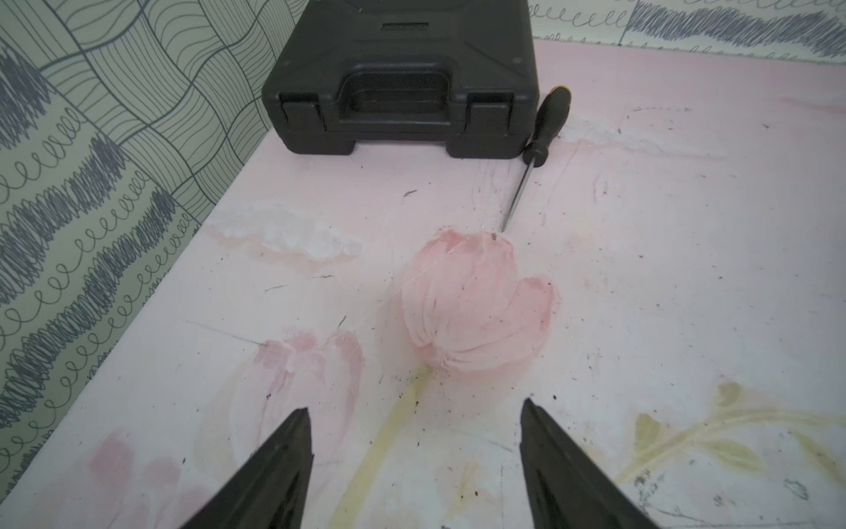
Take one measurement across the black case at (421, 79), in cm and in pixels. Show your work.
Physical size: about 22.3 cm
Edge pixels: (267, 79), (536, 79)
Apparent size = 536 - 267 = 269 px
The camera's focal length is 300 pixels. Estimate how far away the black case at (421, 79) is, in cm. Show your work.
Distance from the camera = focal length * physical size / apparent size = 300 * 22.3 / 269 = 24.9 cm
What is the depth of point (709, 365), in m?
0.185
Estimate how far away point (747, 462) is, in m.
0.162
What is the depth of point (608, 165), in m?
0.265
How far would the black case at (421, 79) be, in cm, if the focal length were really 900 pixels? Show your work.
Distance from the camera = focal length * physical size / apparent size = 900 * 22.3 / 269 = 74.6 cm
